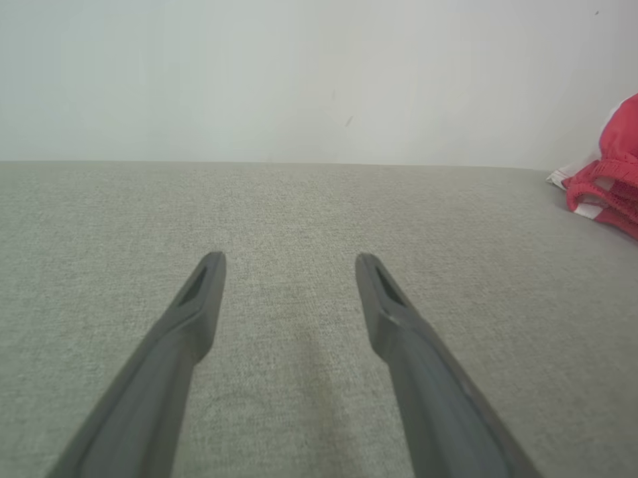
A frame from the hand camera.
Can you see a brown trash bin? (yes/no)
no
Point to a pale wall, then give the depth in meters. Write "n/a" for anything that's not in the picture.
(249, 78), 0.448m
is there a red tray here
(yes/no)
no
